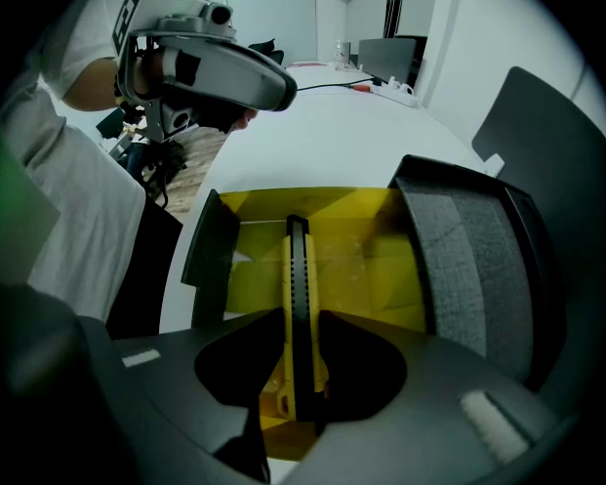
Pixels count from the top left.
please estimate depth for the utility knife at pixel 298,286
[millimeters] Its depth is about 111mm.
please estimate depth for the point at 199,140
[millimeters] Its depth is about 1827mm.
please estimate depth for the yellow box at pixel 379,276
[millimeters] Its depth is about 124mm.
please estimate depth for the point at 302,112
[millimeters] Its depth is about 276mm.
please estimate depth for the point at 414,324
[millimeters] Its depth is about 103mm.
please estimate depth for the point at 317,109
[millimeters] Its depth is about 281mm.
